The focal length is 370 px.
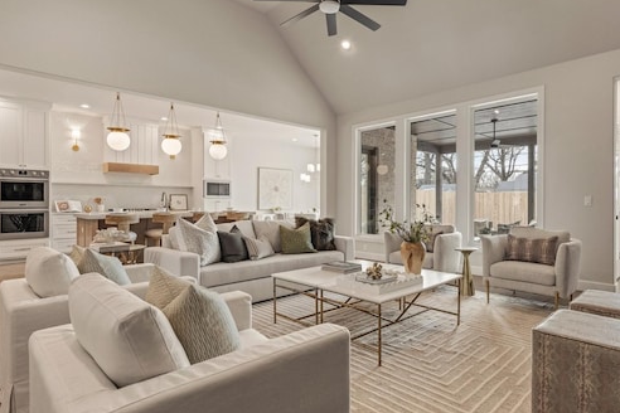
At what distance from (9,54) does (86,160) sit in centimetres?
420

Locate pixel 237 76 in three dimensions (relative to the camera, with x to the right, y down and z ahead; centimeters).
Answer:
(-112, -206, 587)

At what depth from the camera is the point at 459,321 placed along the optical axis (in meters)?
3.20

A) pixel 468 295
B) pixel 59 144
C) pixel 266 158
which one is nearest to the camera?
pixel 468 295

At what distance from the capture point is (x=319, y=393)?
127cm

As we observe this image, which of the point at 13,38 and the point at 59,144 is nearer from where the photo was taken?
the point at 13,38

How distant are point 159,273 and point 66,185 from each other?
7561mm

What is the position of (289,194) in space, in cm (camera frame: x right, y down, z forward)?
(-58, -36, 1099)

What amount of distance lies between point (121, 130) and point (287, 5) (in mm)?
3096

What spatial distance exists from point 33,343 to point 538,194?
526cm

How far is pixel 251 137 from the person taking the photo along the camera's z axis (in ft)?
32.9

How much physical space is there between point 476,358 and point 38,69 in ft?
16.9

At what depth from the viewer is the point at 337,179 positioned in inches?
296

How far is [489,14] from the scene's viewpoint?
4.34m

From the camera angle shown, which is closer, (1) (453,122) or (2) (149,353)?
(2) (149,353)

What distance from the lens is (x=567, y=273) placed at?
3.33 metres

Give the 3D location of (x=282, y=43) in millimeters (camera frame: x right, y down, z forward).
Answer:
(-453, -2855, 6441)

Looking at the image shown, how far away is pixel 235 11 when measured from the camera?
18.7ft

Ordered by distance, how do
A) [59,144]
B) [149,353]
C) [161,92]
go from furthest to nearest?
[59,144] > [161,92] > [149,353]

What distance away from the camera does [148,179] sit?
28.5ft

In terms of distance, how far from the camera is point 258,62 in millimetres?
6105

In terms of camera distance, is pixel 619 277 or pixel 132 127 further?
pixel 132 127

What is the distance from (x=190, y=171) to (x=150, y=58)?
448cm
